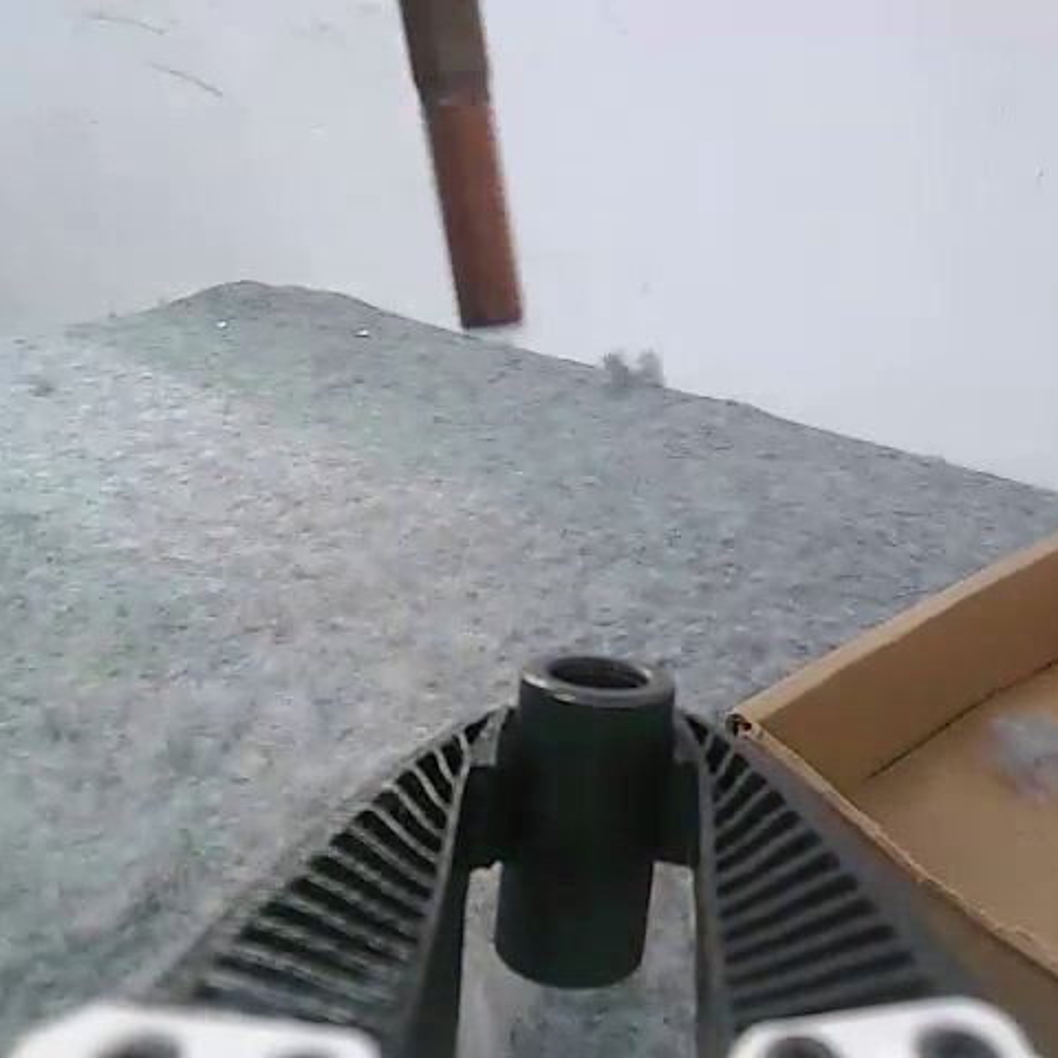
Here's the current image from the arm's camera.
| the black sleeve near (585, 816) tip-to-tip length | 39 mm |
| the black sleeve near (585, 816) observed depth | 115 mm |
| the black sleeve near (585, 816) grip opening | 20 mm |
